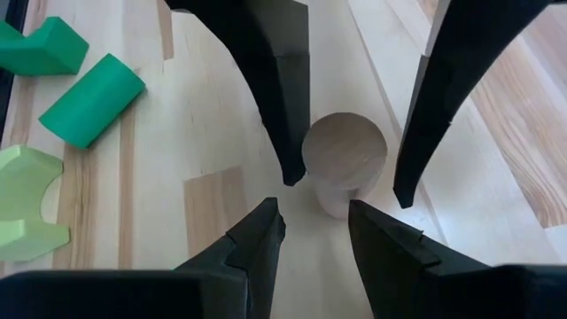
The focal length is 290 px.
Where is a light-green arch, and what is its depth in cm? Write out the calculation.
Position in the image: (27, 199)
Edges: (34, 149), (34, 258)
Size in pixels = 258 − 149 = 109 px
Physical size ≈ 6.5 cm
Depth = focal length × physical size / size in pixels = 290 × 6.5 / 109 = 17.3 cm
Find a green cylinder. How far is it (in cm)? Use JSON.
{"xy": [91, 99], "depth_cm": 18.1}
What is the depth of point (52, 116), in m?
0.176
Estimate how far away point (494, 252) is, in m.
0.134
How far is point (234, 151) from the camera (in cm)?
17.7
